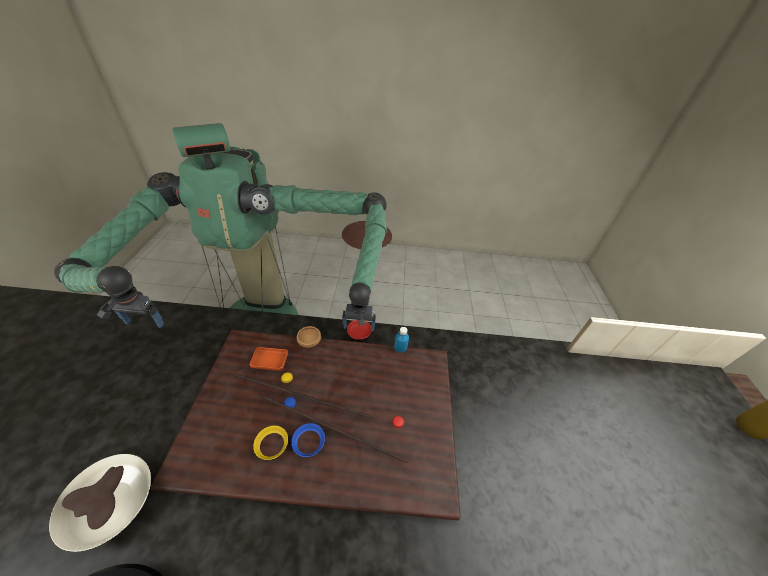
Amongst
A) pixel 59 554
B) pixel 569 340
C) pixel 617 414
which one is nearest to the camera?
pixel 59 554

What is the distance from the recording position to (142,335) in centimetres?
140.9

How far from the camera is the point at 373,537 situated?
3.168 feet

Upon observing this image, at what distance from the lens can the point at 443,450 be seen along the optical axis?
113.1 cm

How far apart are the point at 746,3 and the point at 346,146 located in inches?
106.48

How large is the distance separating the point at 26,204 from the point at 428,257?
300.0cm

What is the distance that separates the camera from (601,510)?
105.7 cm

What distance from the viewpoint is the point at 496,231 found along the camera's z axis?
10.681ft

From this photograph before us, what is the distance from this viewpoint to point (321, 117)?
2.635 meters

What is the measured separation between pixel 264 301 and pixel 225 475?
146.2 centimetres

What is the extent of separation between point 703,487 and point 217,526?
1591 mm

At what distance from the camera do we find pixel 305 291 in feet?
9.382

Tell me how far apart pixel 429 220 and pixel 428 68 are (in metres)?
1.264

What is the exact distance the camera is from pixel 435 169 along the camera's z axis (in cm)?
286.5

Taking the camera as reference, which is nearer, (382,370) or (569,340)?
(382,370)

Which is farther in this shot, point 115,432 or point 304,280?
point 304,280

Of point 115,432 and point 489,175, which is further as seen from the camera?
point 489,175

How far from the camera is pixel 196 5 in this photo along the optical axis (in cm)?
220.2

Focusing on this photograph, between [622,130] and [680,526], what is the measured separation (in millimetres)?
2646

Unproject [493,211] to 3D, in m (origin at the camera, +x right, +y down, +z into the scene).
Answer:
(1.035, -0.723, 3.106)

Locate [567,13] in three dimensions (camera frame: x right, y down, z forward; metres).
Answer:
(1.172, -1.754, 2.100)

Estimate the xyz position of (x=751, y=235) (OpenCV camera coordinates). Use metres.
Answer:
(2.118, -0.303, 1.895)

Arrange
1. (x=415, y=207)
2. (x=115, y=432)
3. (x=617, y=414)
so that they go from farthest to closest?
(x=415, y=207), (x=617, y=414), (x=115, y=432)
